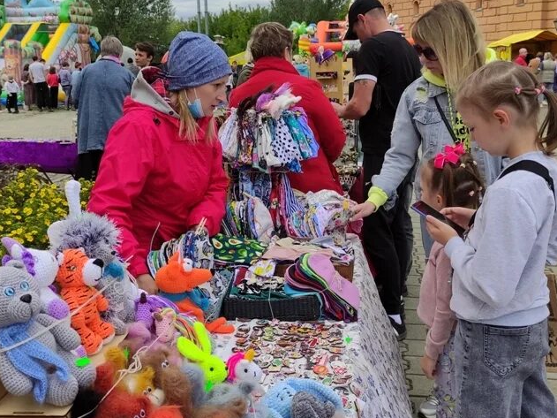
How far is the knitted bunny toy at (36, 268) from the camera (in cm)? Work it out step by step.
Opposite edges: (1, 238), (69, 315)
True span ≈ 27.8 cm
Apparent span = √((69 − 1)² + (315 − 238)²) = 103 px
Focal length ≈ 650 px
Distance = focal length × true span / apparent span = 650 × 27.8 / 103 = 175.4 cm
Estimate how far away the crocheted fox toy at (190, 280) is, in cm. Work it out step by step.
Opposite edges: (163, 265), (233, 330)
True span ≈ 36.2 cm
Apparent span = √((233 − 163)² + (330 − 265)²) = 96 px
Distance = focal length × true span / apparent span = 650 × 36.2 / 96 = 245.1 cm
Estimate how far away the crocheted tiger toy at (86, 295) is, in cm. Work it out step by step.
Opposite edges: (73, 248), (94, 354)
True span ≈ 31.7 cm
Apparent span = √((94 − 73)² + (354 − 248)²) = 108 px
Distance = focal length × true span / apparent span = 650 × 31.7 / 108 = 190.8 cm
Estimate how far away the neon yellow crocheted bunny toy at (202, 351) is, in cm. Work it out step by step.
Opposite edges: (191, 327), (225, 380)
True span ≈ 18.6 cm
Apparent span = √((225 − 191)² + (380 − 327)²) = 63 px
Distance = focal length × true span / apparent span = 650 × 18.6 / 63 = 191.9 cm
